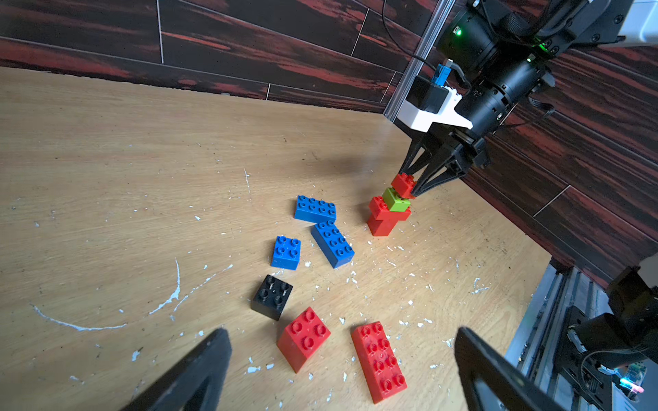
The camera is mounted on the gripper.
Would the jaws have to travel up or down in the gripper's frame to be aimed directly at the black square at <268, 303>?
Down
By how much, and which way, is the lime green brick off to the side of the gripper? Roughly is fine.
10cm to the right
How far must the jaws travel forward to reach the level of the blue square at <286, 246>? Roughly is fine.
17cm
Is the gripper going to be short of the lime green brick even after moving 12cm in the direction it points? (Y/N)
Y
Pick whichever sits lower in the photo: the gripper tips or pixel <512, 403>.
Pixel <512, 403>
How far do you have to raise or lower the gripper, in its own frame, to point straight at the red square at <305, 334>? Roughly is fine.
10cm down
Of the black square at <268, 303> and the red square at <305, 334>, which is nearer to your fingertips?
The red square
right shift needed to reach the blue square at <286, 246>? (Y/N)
N
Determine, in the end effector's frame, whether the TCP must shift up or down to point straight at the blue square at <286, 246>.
Down
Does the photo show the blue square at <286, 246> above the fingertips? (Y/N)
Y
